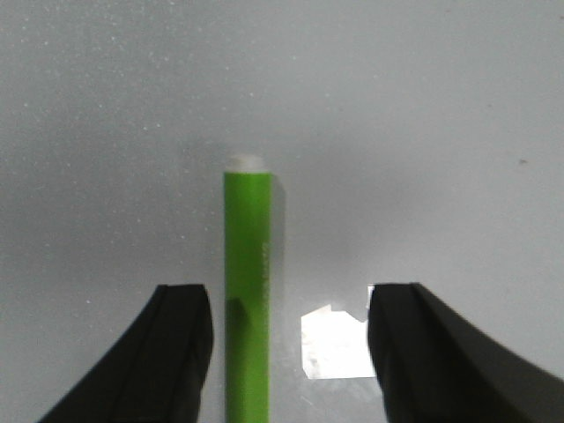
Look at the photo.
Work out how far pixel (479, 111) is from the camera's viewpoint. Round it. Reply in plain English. Approximately 0.15 m.
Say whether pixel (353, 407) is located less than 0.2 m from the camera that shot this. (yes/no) Yes.
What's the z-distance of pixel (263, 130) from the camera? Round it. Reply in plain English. I'd say 0.15 m.
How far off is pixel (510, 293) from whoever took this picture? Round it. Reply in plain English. I'd estimate 0.16 m.
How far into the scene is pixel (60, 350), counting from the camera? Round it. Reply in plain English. About 0.15 m from the camera.
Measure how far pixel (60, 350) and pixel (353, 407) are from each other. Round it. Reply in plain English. Approximately 0.11 m.
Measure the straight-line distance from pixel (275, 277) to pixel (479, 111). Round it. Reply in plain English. Straight line: 0.09 m.
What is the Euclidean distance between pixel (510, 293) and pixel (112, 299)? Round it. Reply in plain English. Somewhere around 0.14 m.
